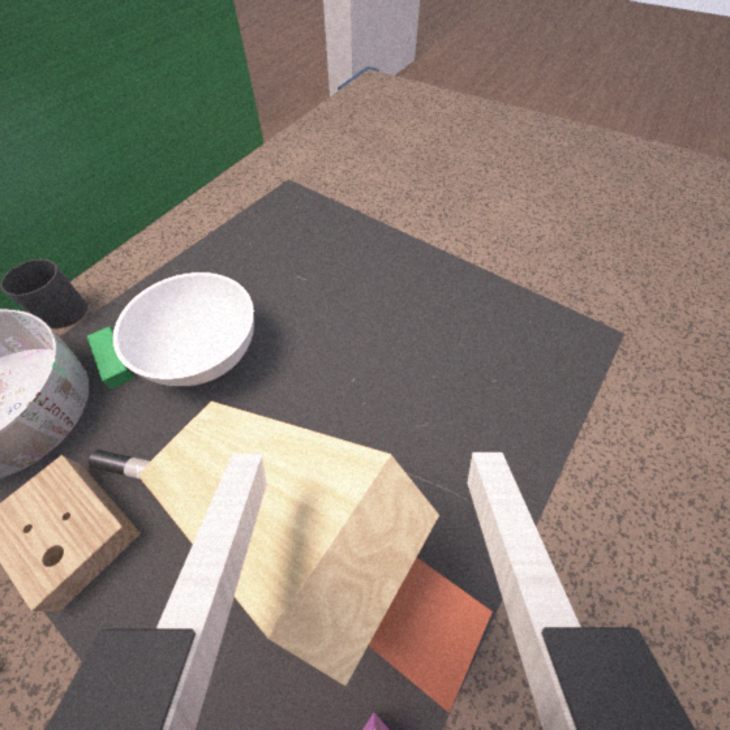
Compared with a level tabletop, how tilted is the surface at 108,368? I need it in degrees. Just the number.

1

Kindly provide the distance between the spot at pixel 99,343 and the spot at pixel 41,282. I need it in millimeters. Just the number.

105

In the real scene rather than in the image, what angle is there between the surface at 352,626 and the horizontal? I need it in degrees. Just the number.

51

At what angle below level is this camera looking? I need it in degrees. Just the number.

57

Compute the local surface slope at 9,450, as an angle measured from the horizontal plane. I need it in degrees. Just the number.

85

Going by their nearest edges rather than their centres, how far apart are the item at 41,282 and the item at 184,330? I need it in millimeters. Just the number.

82

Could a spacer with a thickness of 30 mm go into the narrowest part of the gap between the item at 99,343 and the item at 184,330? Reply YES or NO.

NO

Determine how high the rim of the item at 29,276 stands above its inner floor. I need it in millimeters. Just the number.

44

